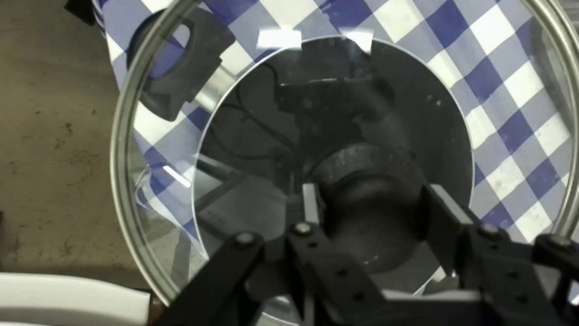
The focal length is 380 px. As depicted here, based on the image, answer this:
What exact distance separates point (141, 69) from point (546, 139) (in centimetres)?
48.0

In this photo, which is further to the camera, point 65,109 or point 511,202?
point 65,109

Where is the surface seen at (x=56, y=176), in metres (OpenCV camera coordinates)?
(-0.635, 0.038, 1.047)

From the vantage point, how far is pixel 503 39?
0.43 m

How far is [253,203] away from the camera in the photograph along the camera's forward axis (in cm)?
20.8

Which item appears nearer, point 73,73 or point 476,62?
point 476,62

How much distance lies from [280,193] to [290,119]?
4.1cm

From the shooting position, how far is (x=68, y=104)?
3.353 ft

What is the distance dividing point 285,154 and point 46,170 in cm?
106.5

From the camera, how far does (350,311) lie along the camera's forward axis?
0.08 meters

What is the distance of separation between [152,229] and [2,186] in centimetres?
106.9

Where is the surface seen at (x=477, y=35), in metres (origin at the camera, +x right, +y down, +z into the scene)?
(0.215, -0.145, 0.426)

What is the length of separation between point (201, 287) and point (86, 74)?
1089 mm

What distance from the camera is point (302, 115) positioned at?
0.20 m

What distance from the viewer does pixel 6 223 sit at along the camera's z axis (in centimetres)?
104.7

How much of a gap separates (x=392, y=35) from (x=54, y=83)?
944 mm

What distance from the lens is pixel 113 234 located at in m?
1.10

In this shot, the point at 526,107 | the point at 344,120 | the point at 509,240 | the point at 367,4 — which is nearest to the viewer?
the point at 509,240

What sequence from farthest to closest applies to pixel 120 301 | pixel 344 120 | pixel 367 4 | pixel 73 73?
pixel 73 73 → pixel 120 301 → pixel 367 4 → pixel 344 120

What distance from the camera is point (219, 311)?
89mm

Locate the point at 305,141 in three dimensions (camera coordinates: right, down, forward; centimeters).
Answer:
(0.8, -1.1, 20.0)

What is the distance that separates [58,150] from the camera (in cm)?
103.7

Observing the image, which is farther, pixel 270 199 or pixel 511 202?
pixel 511 202
